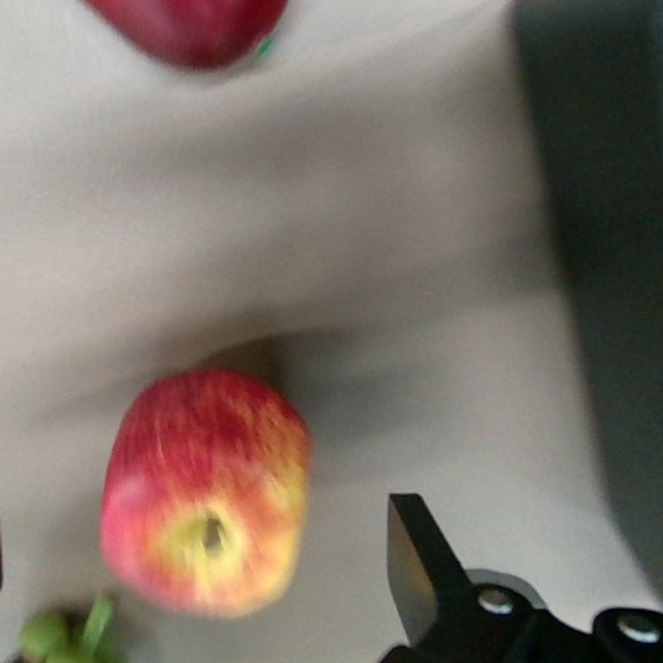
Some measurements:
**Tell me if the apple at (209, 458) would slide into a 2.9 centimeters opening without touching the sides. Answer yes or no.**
No.

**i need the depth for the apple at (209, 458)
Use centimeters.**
19.0 centimeters.

